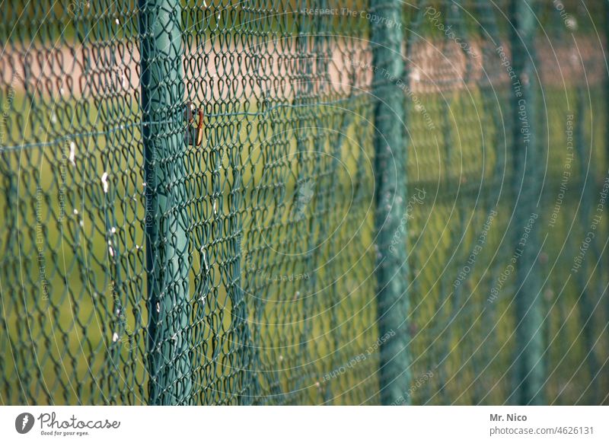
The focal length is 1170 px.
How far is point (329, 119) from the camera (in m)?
2.176
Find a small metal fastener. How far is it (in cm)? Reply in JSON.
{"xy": [192, 126], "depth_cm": 173.6}
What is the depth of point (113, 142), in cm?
166.3
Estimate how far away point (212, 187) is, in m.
1.818
